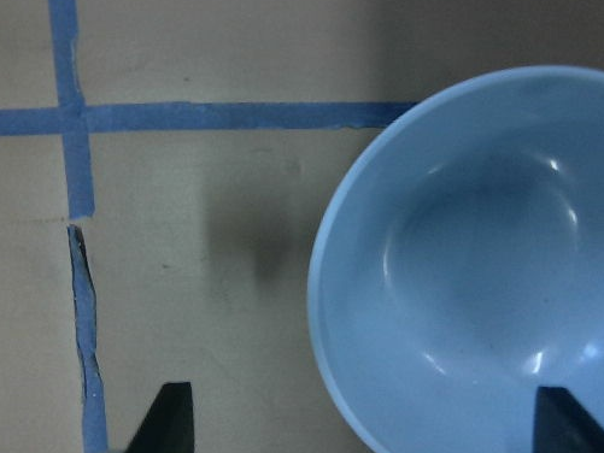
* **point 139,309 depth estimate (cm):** 22.7
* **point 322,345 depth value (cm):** 17.3
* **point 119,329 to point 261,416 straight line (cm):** 6.9
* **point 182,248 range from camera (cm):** 22.2
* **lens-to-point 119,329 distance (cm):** 22.9
